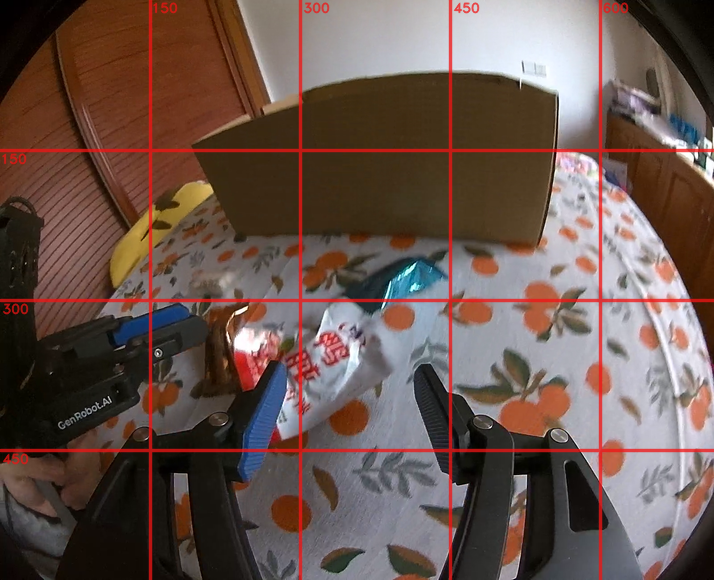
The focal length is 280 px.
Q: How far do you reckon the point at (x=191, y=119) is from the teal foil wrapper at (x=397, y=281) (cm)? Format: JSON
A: {"answer_cm": 99.5}
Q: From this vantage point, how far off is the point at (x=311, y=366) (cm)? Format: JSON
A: {"answer_cm": 14.3}
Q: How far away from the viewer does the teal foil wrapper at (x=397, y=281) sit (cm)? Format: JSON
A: {"answer_cm": 17.4}
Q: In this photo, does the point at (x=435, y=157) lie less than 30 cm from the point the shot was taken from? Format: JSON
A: {"answer": true}
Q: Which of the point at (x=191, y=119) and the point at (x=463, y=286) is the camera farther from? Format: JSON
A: {"answer": "point at (x=191, y=119)"}
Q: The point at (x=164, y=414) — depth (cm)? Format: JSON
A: {"answer_cm": 15.2}
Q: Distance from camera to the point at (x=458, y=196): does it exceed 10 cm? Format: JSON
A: {"answer": true}
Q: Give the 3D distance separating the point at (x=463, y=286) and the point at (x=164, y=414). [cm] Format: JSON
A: {"answer_cm": 23.0}
